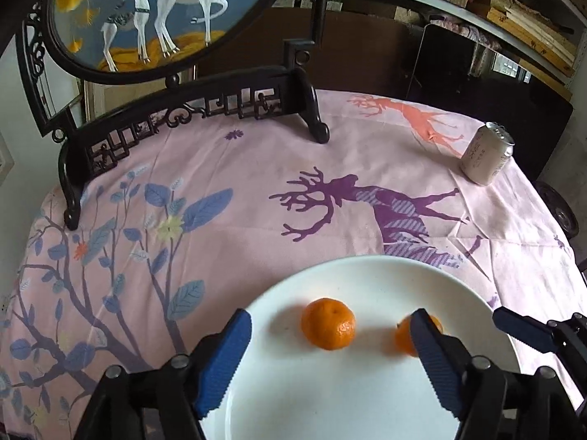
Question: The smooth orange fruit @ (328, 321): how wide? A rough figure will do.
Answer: roughly 38 millimeters

